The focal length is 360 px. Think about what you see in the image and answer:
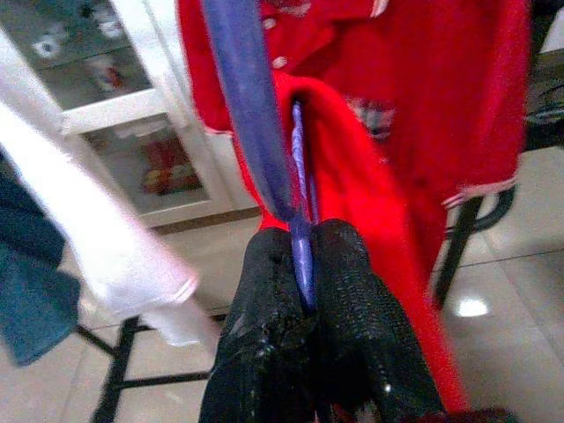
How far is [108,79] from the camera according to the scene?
861 mm

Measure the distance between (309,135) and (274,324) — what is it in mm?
83

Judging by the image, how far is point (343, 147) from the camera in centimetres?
12.6

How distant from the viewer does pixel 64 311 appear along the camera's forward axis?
1.460 feet

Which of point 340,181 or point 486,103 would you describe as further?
point 486,103

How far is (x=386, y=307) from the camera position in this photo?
0.062m

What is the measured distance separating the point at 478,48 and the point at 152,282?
34.7 cm

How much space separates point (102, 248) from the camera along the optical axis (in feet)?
1.135

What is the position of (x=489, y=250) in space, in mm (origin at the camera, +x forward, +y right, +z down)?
(958, 556, 118)

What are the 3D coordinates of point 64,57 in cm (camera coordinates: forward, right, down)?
(82.9, -50.4, -34.6)

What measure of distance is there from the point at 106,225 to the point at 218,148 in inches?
26.79

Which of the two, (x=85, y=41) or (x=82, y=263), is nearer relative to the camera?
(x=82, y=263)

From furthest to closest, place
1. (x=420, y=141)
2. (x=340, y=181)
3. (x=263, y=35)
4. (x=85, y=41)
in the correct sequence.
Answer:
1. (x=85, y=41)
2. (x=420, y=141)
3. (x=340, y=181)
4. (x=263, y=35)

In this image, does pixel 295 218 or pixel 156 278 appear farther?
pixel 156 278

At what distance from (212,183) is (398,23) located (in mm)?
865

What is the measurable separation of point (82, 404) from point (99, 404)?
55mm

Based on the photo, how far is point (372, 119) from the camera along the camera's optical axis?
34.8cm

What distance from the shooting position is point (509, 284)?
889 millimetres

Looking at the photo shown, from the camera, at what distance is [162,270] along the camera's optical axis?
0.358 meters

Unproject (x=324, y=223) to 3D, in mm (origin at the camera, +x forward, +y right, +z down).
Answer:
(89, 11, 4)

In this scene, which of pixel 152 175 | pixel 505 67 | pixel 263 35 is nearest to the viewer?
pixel 263 35

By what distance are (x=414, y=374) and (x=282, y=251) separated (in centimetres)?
3.7

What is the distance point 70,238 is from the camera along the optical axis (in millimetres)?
357
